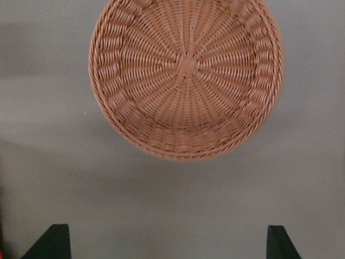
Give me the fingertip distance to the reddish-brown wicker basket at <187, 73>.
around 40.2 centimeters
